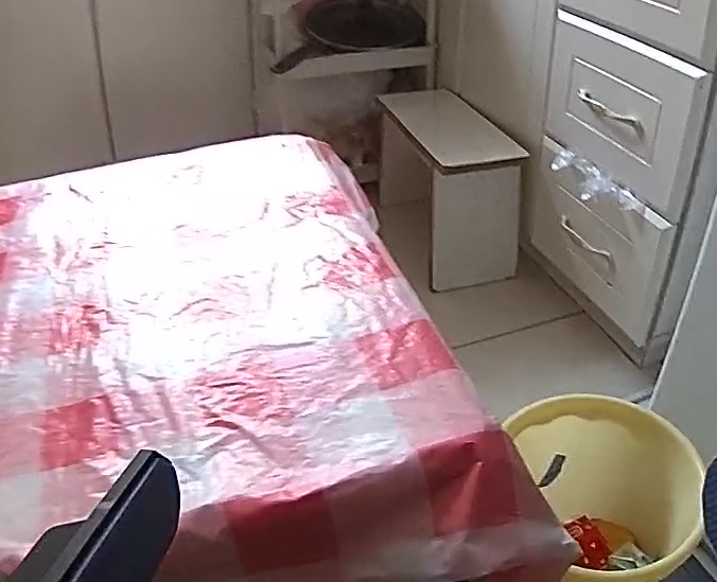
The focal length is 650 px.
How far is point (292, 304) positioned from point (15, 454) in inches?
9.28

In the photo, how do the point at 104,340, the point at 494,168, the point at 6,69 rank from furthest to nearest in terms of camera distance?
the point at 6,69 > the point at 494,168 > the point at 104,340

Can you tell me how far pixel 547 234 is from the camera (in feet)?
3.806

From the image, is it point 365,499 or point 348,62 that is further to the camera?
point 348,62

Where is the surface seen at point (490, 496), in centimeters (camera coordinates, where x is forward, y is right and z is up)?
(35.2, 7.3, -11.7)

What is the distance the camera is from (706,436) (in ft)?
2.146

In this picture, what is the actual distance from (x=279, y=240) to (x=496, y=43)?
81.9 centimetres

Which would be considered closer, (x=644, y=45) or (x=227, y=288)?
(x=227, y=288)

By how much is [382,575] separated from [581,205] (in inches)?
32.88

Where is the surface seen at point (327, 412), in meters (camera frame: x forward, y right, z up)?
(0.402, -0.020, -0.076)

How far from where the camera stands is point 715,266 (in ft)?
1.955

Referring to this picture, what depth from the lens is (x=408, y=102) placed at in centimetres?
135.4

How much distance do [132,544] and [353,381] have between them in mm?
330

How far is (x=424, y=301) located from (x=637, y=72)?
58.3 cm

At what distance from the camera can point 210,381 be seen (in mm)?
431

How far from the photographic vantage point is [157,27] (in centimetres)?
140.5

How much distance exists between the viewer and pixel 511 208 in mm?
1191

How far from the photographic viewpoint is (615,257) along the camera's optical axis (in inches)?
38.54

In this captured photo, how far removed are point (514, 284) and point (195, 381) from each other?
92.5cm

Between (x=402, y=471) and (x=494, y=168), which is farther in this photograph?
(x=494, y=168)

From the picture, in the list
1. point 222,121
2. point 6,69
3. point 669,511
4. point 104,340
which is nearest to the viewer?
point 104,340

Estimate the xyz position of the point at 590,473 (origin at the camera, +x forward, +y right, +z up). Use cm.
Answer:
(67.5, 25.5, -20.6)

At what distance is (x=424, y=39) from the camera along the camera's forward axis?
1.429 m
